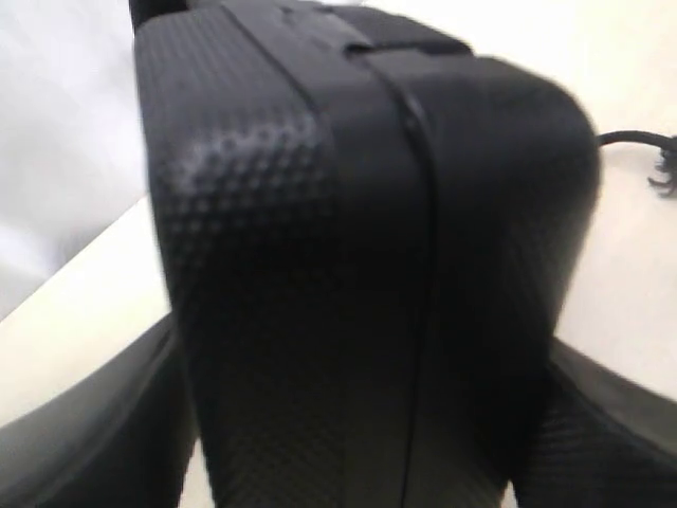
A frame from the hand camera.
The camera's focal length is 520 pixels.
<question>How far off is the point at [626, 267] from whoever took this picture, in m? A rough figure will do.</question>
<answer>approx. 0.25 m</answer>
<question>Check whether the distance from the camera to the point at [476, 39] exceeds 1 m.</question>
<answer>nope</answer>
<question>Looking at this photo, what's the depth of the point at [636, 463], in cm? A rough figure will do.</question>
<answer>approx. 6 cm</answer>
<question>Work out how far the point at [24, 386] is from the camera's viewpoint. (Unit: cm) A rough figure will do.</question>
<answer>approx. 40 cm</answer>
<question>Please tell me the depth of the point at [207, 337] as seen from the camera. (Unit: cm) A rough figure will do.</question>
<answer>approx. 6 cm</answer>
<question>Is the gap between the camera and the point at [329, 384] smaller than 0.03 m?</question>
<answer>nope</answer>
